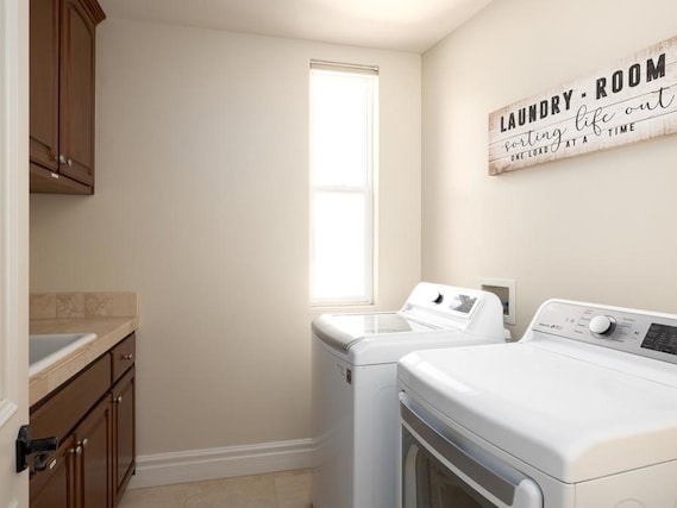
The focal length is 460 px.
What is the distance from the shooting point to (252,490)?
8.00 ft

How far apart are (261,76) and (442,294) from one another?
160 centimetres

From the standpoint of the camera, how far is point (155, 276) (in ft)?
8.18

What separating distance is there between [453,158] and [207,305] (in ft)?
5.23

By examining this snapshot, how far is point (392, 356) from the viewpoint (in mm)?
1602

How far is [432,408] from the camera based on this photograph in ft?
3.78

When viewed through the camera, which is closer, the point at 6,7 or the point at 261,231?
the point at 6,7

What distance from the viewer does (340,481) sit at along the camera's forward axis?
170 cm

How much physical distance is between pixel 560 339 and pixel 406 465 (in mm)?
615

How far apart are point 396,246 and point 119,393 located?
5.59ft

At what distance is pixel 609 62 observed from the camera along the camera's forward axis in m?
1.58

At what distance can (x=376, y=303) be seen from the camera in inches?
112

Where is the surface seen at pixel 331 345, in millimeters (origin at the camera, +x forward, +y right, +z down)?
(1804, -28, 360)

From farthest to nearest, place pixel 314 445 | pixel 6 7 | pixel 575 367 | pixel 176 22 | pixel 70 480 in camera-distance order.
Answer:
pixel 176 22 > pixel 314 445 > pixel 70 480 > pixel 575 367 > pixel 6 7

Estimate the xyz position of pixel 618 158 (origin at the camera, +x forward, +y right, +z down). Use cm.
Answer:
(157, 96, -33)

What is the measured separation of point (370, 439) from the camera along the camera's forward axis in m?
1.58

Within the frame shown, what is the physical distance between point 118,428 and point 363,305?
1457mm

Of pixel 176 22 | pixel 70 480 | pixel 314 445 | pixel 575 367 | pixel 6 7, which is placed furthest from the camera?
pixel 176 22

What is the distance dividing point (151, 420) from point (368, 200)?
1770 millimetres

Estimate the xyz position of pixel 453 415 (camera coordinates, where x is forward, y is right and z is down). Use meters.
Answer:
(1.05, 0.26, 0.37)

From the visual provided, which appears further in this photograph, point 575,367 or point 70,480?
point 70,480

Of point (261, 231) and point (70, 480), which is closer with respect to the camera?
point (70, 480)

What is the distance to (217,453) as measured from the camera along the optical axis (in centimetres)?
257
